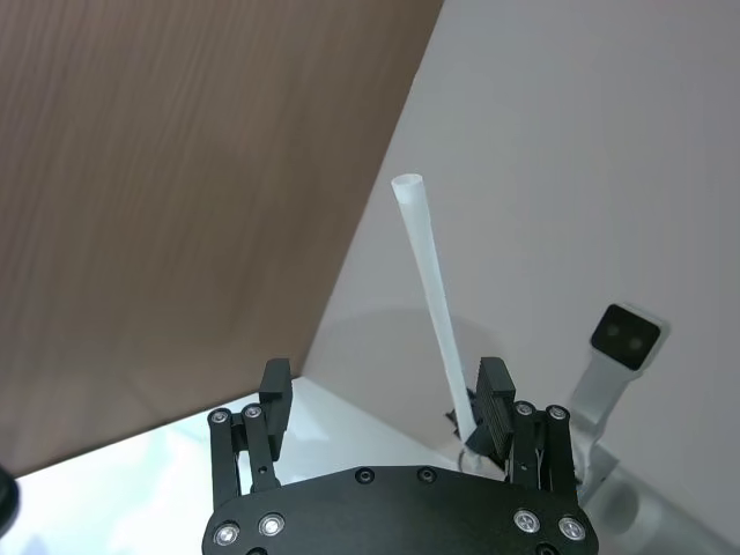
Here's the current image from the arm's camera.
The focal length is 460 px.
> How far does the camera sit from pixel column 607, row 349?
34.8cm from the camera.
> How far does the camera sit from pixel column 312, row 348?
90.5cm from the camera.
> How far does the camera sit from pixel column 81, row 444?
47.8cm from the camera.
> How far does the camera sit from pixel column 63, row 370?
42.2cm from the camera.
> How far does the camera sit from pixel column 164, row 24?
36.9cm from the camera.
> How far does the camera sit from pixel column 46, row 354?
40.0cm from the camera.
